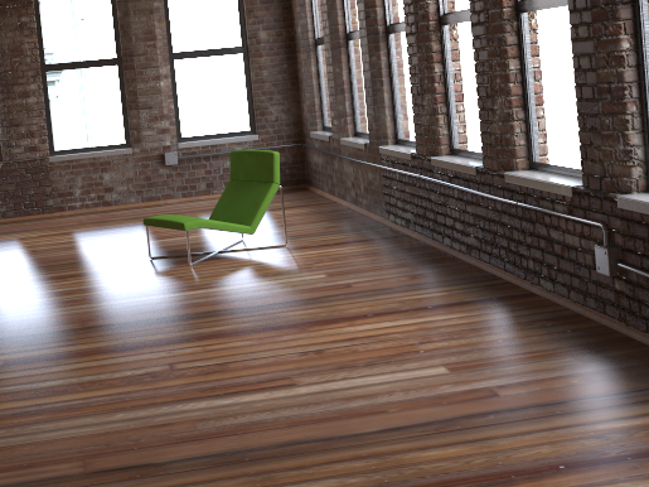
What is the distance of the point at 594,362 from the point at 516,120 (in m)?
2.15

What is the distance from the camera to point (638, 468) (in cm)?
398

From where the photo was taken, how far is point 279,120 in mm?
13128

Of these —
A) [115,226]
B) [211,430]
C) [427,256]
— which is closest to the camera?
[211,430]

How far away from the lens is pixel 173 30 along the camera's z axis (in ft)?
42.3

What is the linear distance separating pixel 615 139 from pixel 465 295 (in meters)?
1.60

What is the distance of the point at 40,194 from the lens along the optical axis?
498 inches

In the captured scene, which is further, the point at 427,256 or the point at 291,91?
the point at 291,91

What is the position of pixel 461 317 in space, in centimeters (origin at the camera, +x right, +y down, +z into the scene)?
(76, 40, 631)

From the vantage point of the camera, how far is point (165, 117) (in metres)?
12.8

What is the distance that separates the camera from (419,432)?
14.8 feet

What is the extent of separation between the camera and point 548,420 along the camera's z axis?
4.53m

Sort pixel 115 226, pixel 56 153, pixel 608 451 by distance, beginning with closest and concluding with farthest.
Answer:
1. pixel 608 451
2. pixel 115 226
3. pixel 56 153

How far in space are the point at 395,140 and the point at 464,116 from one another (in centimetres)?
181

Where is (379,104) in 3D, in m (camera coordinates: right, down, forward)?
(0.49, -1.23, 9.83)

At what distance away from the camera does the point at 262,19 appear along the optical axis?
1292 cm

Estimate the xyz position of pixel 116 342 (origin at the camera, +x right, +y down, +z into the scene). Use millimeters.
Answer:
(-1186, 561, 6402)

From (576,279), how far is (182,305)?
2516 millimetres

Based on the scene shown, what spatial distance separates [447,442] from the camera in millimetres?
4378

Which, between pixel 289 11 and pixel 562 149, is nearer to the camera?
pixel 562 149

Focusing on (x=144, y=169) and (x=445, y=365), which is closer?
(x=445, y=365)

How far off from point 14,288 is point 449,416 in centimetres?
469

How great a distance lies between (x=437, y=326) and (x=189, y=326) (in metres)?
1.49
